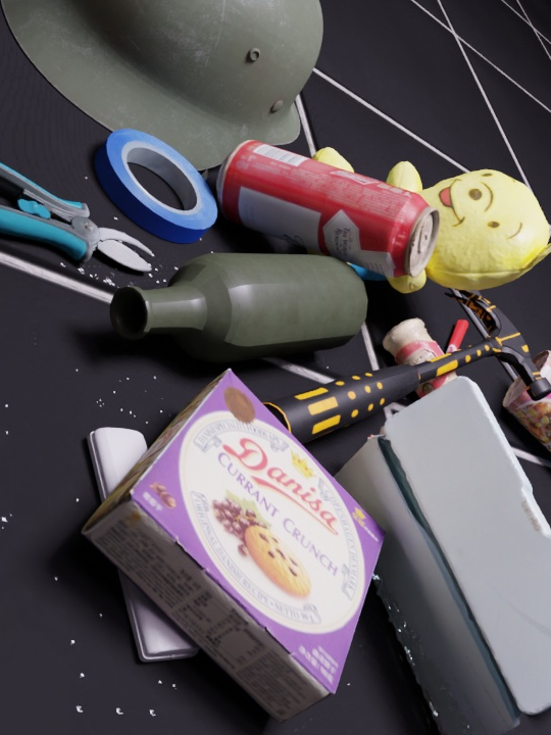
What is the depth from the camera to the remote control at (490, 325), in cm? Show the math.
Edges: (451, 288), (528, 386)
Real span across the view ≈ 13.2 cm
Apparent span = √((528 - 451)² + (386 - 288)²) = 125 px
Focal length ≈ 940 px
Depth = focal length · real span / apparent span = 940 · 13.2 / 125 = 99.3 cm
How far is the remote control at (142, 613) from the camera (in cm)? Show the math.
Edges: (111, 427), (170, 661)
Real span across the view ≈ 12.6 cm
Apparent span = √((170 - 111)² + (661 - 427)²) = 241 px
Depth = focal length · real span / apparent span = 940 · 12.6 / 241 = 49.1 cm
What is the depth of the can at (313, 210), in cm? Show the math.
Edges: (219, 172), (435, 247)
Real span across the view ≈ 17.6 cm
Apparent span = √((435 - 219)² + (247 - 172)²) = 229 px
Depth = focal length · real span / apparent span = 940 · 17.6 / 229 = 72.2 cm
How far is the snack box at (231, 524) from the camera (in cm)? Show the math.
Edges: (120, 481), (336, 691)
Real span across the view ≈ 16.6 cm
Apparent span = √((336 - 120)² + (691 - 481)²) = 301 px
Depth = focal length · real span / apparent span = 940 · 16.6 / 301 = 51.8 cm
